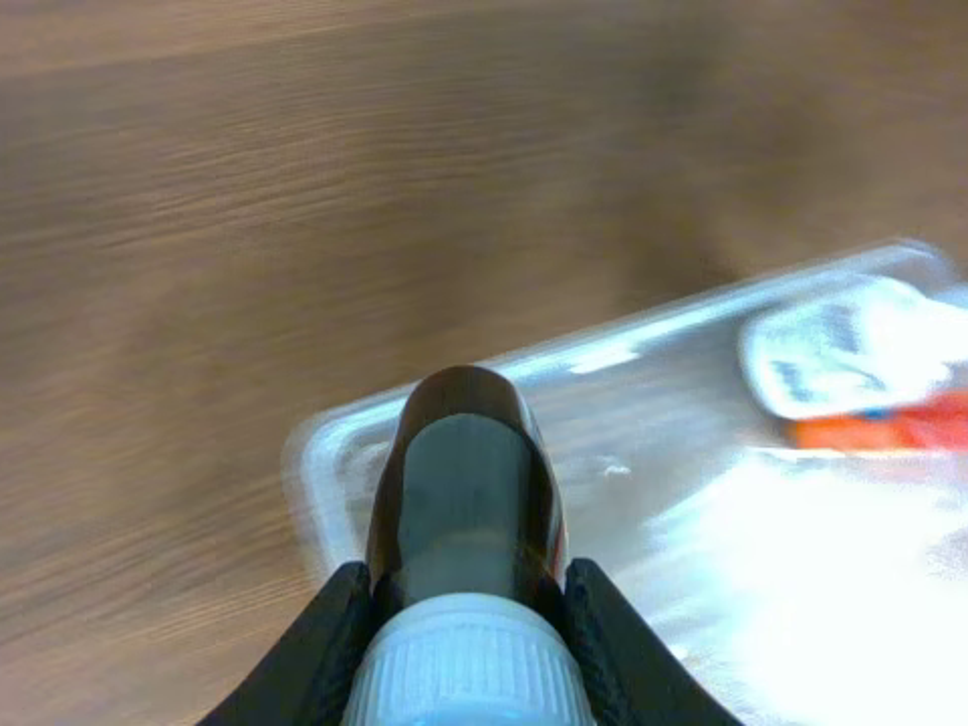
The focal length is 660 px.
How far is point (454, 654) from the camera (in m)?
0.070
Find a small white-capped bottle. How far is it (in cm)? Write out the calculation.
Location: (852, 351)
Edges: (887, 280), (904, 404)
Apparent size = sqrt((904 - 887)^2 + (404 - 280)^2) = 125 px
Actual size ≈ 5.9 cm
Distance = focal length * actual size / apparent size = 660 * 5.9 / 125 = 31.2 cm
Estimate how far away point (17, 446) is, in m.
0.308
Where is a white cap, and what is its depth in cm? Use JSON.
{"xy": [466, 664], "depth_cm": 6.8}
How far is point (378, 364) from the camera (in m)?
0.352
